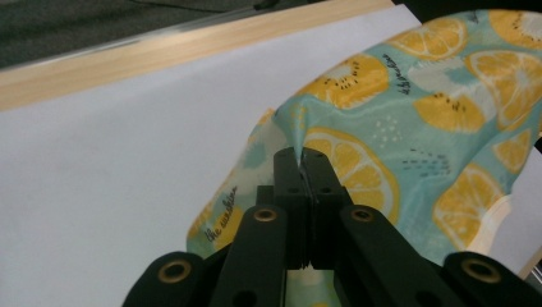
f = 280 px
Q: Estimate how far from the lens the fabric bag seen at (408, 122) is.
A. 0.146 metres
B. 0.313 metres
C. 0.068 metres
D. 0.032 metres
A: A
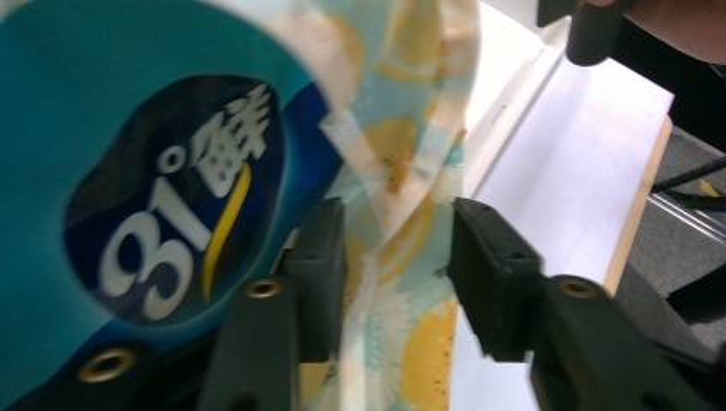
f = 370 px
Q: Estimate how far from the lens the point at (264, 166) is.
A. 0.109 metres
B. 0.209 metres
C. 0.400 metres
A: A
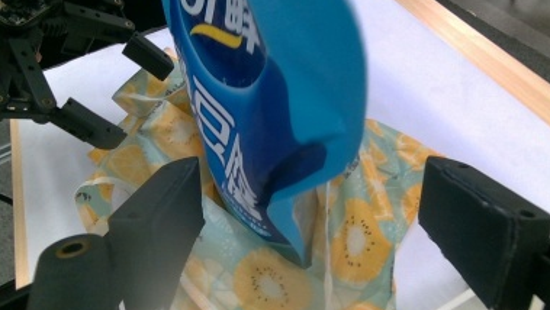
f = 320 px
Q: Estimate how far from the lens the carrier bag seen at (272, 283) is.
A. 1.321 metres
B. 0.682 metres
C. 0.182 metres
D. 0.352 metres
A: C
